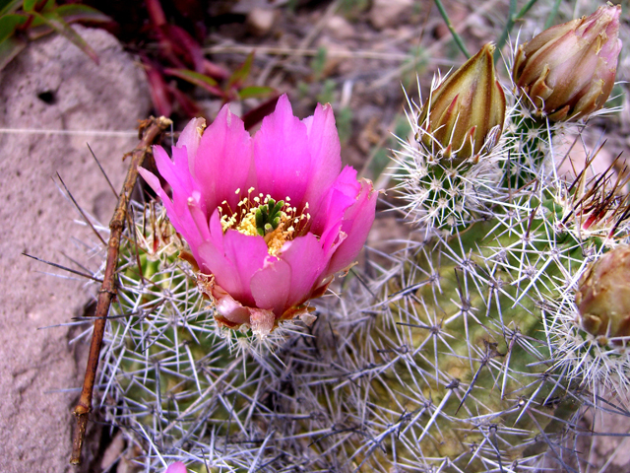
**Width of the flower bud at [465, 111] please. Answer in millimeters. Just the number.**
23

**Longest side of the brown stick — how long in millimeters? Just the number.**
113

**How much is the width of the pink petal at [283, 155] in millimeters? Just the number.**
17

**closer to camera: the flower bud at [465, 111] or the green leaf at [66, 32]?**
flower bud

